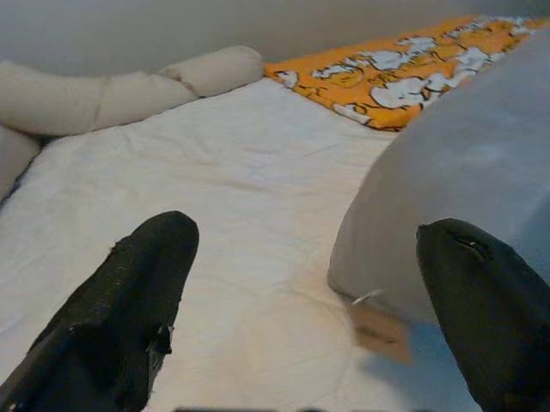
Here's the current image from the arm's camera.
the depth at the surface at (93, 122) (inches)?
36.6
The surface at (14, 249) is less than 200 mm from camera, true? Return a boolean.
false
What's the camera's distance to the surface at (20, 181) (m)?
0.756
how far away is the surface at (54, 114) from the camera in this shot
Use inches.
35.0
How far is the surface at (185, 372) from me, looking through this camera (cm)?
32.8
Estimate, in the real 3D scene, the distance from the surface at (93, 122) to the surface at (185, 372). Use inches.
32.5
